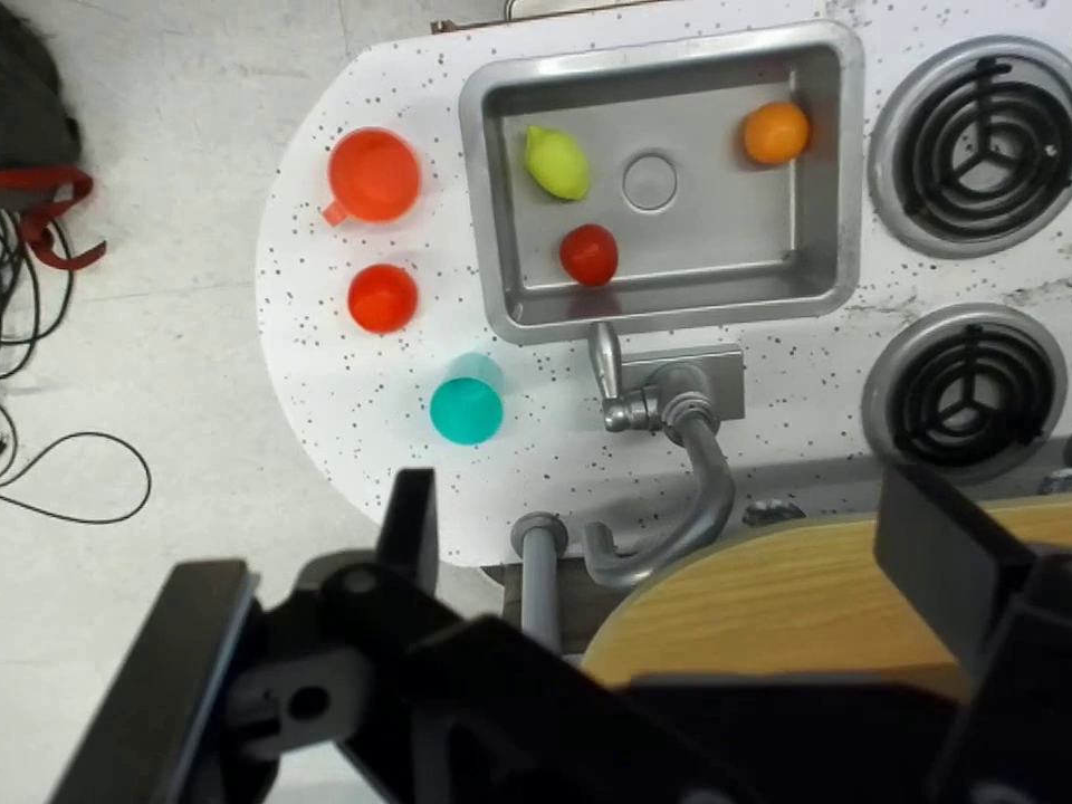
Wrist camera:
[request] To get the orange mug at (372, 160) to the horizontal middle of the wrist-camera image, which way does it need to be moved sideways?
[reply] right
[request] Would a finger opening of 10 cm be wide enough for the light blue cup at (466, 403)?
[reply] yes
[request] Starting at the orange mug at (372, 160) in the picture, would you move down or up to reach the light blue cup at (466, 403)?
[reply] down
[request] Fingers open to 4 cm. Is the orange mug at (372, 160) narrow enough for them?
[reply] no
